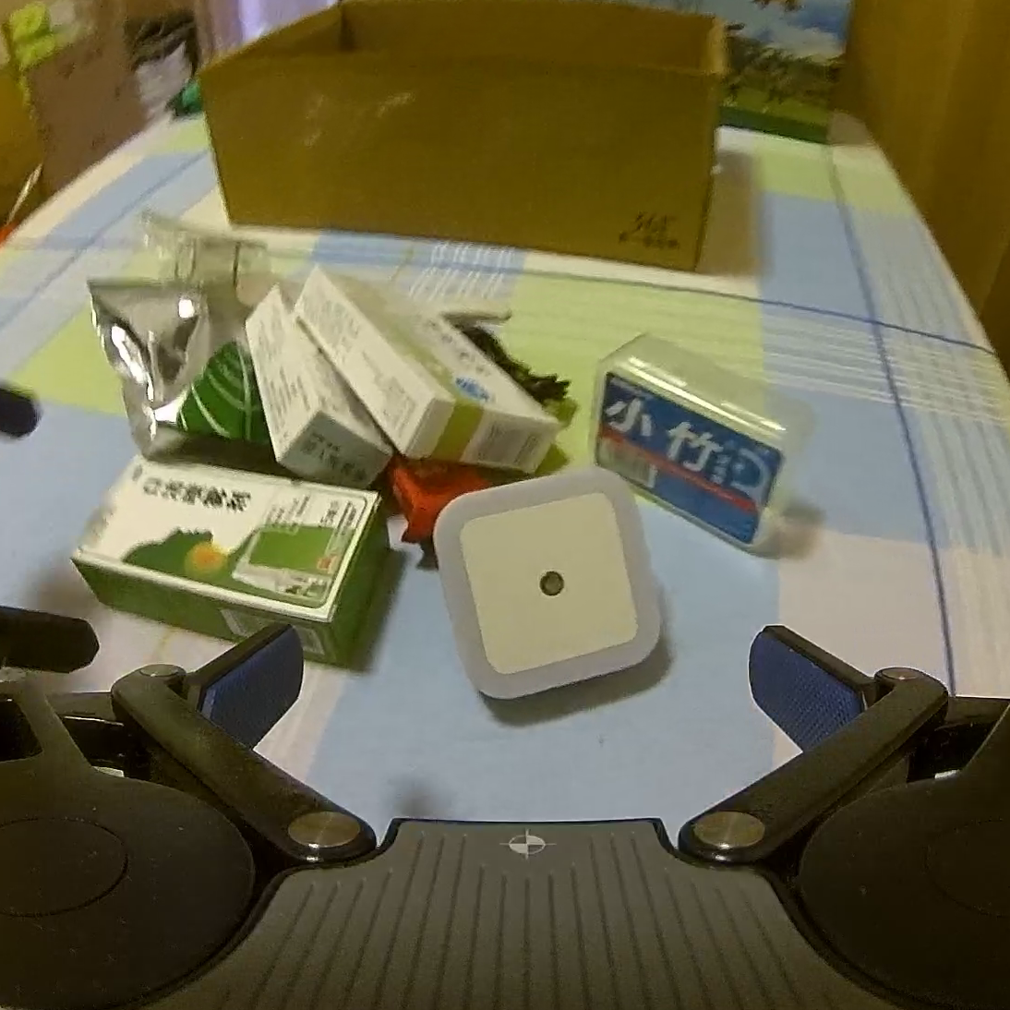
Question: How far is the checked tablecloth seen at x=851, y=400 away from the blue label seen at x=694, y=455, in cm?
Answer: Somewhere around 13.4 cm.

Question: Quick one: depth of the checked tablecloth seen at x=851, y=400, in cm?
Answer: 32.9 cm from the camera.

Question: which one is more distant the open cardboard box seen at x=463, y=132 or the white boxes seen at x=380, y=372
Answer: The more distant is the open cardboard box.

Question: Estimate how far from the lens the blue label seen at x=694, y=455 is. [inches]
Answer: Depth: 9.9 in.

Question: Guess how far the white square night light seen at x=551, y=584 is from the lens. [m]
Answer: That's 0.207 m.

